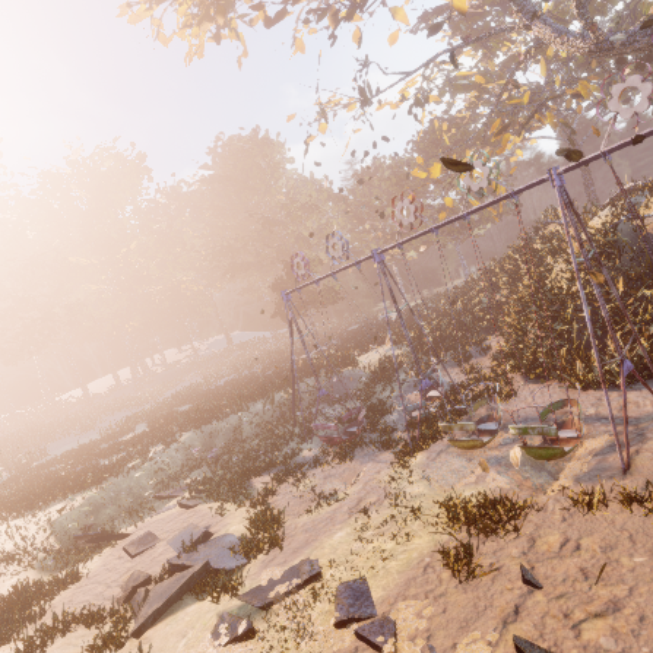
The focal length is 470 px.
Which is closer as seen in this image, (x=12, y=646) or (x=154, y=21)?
(x=12, y=646)

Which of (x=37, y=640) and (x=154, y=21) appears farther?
(x=154, y=21)

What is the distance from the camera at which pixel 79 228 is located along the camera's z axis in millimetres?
65670

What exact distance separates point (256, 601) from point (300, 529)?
262 centimetres

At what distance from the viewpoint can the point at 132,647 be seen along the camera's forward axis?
9959 millimetres

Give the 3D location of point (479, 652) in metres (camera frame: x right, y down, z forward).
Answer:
(2.11, 4.44, 6.59)

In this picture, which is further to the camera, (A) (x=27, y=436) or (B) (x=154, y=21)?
(A) (x=27, y=436)

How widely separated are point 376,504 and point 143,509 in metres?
10.6

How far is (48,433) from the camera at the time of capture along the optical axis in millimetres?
48175

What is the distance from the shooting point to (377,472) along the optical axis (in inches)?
547

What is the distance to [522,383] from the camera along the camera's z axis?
16353 mm

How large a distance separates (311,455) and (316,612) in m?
9.10

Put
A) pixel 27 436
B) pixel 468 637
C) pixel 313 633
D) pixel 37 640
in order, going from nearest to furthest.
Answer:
pixel 468 637, pixel 313 633, pixel 37 640, pixel 27 436

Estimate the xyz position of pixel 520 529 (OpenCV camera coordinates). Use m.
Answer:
(3.62, 3.75, 8.80)

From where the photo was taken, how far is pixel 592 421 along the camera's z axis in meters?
12.3

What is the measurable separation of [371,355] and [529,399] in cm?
1416

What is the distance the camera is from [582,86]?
25396mm

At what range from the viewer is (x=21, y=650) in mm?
10364

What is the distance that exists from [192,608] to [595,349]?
10.2 meters

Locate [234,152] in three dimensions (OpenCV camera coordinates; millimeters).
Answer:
(-11587, -22079, 58418)

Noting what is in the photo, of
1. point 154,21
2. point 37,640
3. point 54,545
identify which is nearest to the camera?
point 37,640

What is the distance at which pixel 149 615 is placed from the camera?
10277 millimetres

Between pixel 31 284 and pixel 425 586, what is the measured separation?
59118 millimetres
